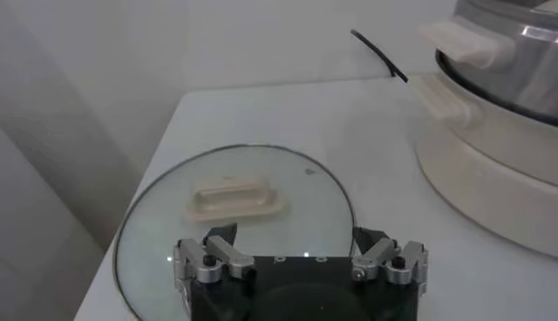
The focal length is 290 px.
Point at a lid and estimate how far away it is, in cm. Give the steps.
Pixel: (307, 228)
Edge pixels: (114, 269), (336, 179)
Apparent size = √((336 - 114)² + (269 - 179)²) = 240 px
Real size ≈ 27.9 cm
Distance from the camera = focal length · real size / apparent size = 290 · 27.9 / 240 = 33.7 cm
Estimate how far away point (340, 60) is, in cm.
57.0
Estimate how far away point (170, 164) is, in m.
0.431
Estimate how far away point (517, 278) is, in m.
0.276
